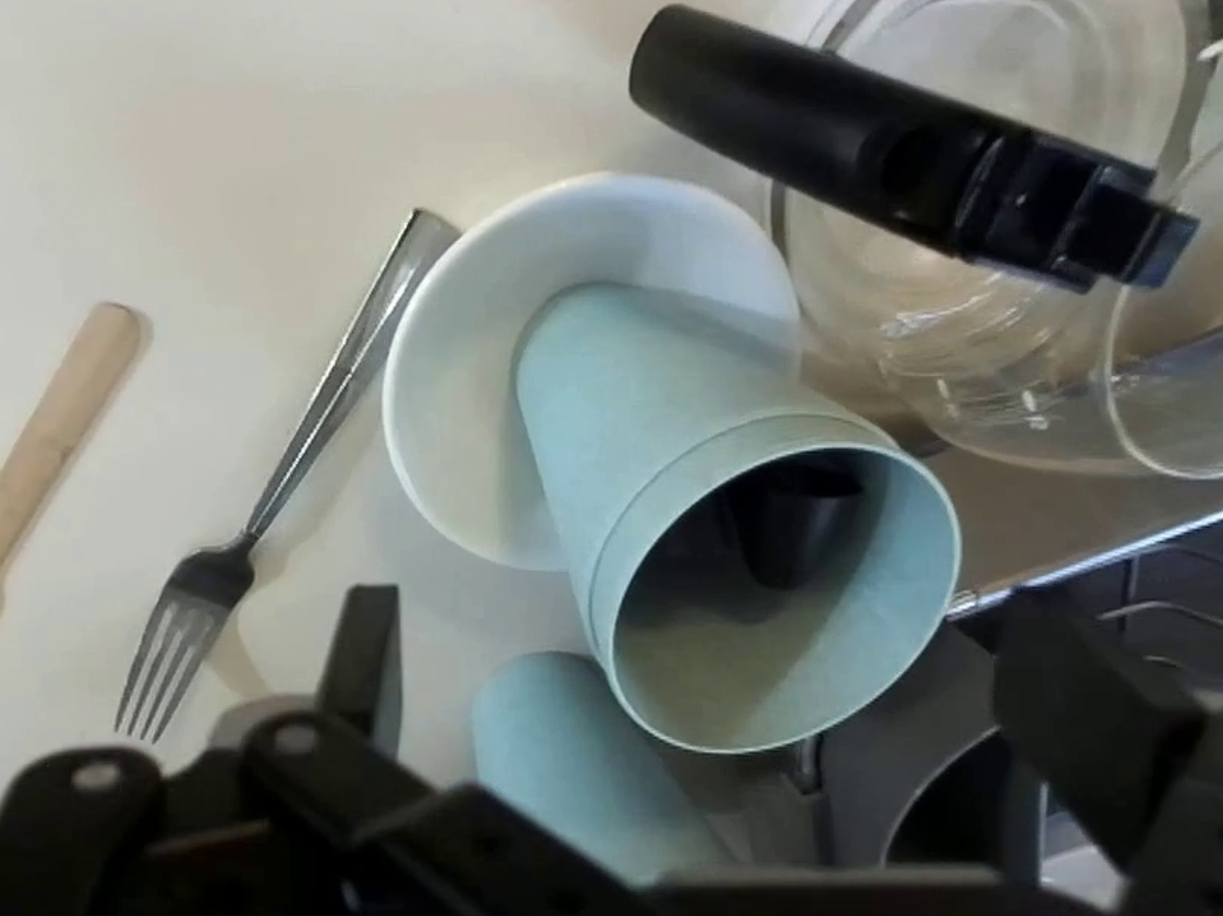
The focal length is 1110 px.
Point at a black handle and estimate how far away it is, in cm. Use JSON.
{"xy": [1012, 199], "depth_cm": 22.5}
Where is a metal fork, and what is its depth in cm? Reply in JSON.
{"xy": [211, 578], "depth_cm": 38.2}
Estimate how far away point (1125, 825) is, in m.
0.130
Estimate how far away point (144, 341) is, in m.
0.338
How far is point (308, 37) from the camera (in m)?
0.305
